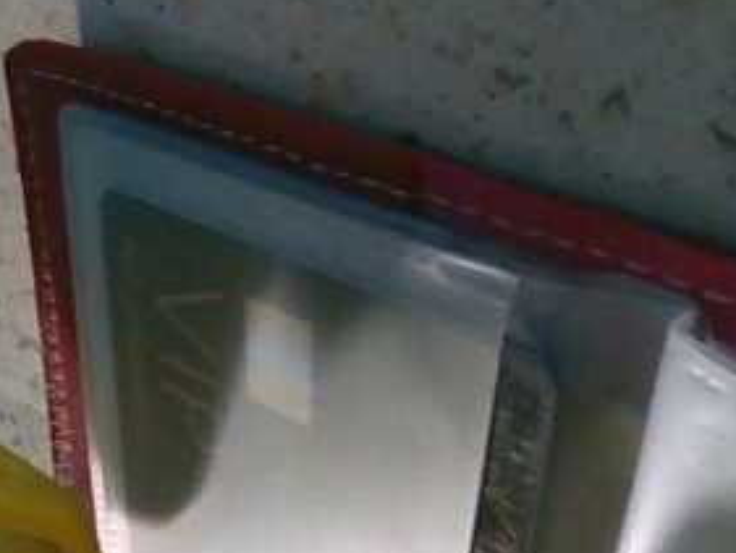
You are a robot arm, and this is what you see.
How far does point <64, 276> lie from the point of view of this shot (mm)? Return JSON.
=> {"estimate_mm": 124}
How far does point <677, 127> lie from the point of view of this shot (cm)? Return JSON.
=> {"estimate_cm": 7.4}
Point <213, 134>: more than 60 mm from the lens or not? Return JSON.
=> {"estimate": true}
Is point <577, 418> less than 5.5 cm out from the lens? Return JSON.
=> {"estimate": false}
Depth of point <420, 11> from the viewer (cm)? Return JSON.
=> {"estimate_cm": 8.5}
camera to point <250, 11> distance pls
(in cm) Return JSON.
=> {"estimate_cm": 9.9}
